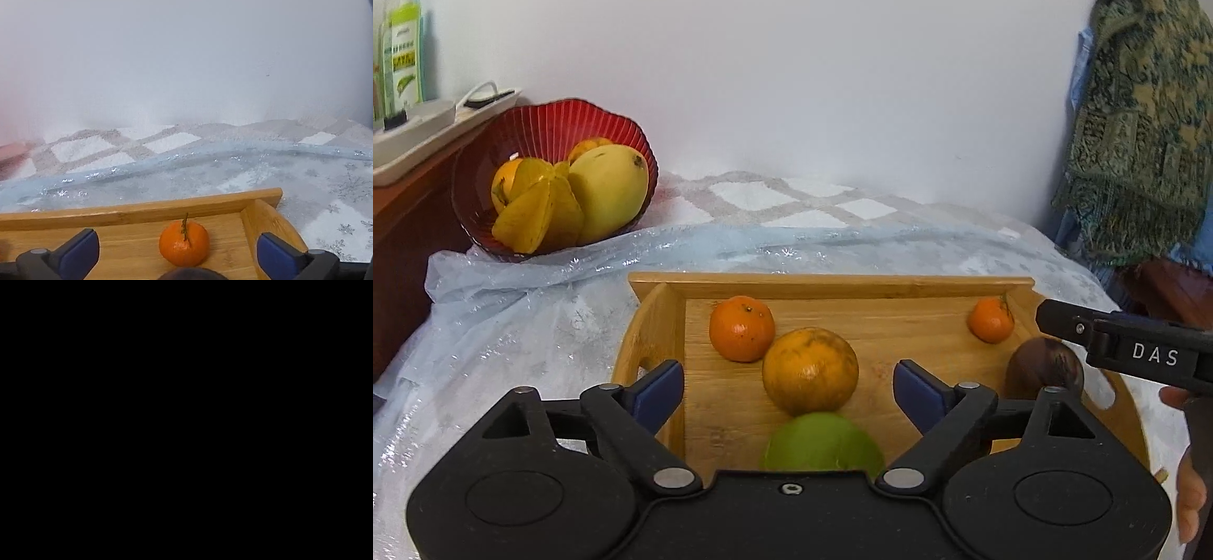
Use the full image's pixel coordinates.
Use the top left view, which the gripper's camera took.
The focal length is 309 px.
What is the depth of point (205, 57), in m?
0.529
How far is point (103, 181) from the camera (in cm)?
39.0
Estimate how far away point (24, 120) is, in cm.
59.4
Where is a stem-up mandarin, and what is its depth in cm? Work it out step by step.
Location: (183, 243)
Edges: (164, 227), (206, 259)
Span in pixels = sqrt((206 - 164)**2 + (259 - 227)**2) = 53 px
Physical span ~ 4.2 cm
Distance from the camera = focal length * physical span / span in pixels = 309 * 4.2 / 53 = 24.5 cm
